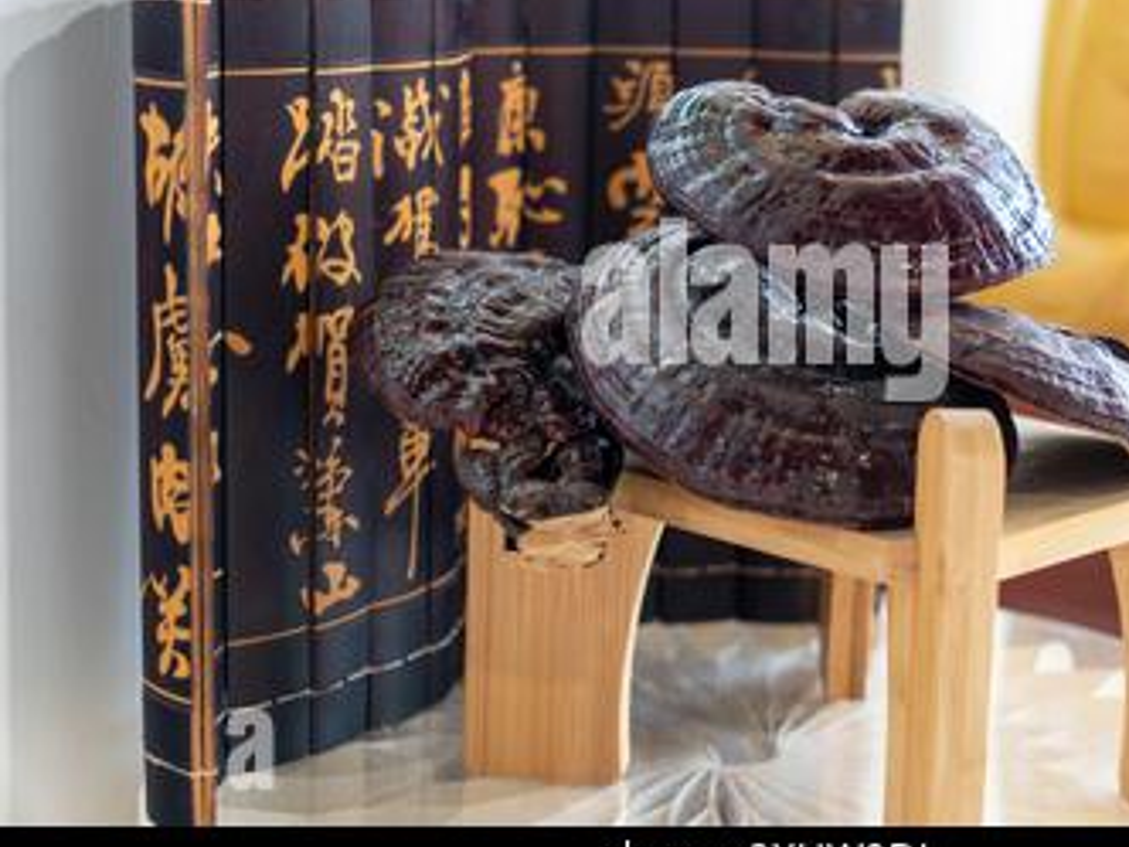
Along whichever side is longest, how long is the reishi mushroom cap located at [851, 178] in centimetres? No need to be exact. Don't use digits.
ten centimetres

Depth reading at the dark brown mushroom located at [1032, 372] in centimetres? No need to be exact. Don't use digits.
seventy-one centimetres

